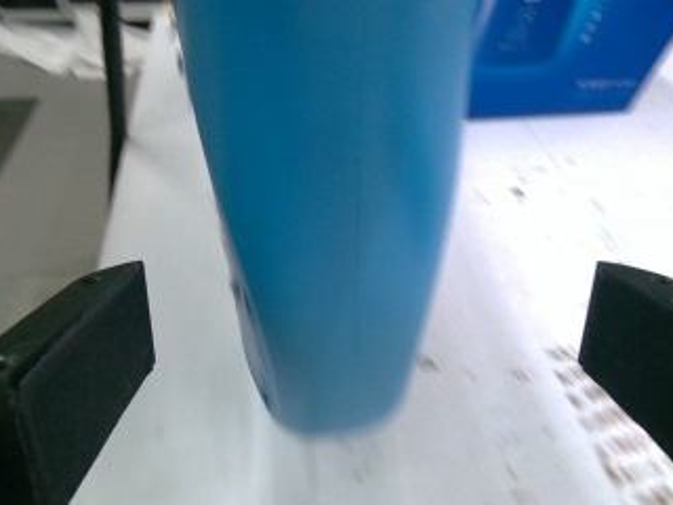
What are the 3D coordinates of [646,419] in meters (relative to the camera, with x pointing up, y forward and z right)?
(-0.030, 0.083, 0.056)

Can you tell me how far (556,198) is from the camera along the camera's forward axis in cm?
29.8

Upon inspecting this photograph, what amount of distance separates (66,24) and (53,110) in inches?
16.03

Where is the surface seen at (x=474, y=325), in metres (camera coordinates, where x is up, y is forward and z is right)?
(-0.037, 0.233, 0.070)

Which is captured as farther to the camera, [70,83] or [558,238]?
[70,83]

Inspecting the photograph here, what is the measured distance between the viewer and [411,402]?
0.205 m

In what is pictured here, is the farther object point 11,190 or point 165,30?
point 11,190

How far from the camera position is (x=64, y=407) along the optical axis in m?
0.064

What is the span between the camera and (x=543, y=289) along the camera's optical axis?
0.821ft

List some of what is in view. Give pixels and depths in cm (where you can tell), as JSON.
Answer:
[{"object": "bottle", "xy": [331, 190]}, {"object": "blue box", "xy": [573, 53], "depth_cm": 32.0}]

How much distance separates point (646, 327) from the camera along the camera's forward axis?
8.1 centimetres

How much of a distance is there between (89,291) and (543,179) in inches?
11.81

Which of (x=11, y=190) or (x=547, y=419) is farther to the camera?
(x=11, y=190)

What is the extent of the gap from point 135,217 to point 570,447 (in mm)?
254

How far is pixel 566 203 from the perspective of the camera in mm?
296

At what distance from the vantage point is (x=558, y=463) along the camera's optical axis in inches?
7.54

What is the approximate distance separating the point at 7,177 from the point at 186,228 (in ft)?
4.356

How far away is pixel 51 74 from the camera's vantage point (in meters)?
1.612
